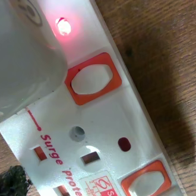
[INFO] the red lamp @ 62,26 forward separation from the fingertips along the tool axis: 9 mm
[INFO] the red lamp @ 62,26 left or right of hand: Left
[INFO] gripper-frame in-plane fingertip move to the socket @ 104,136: Left 6 mm, up 24 mm
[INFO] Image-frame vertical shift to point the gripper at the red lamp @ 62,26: Up
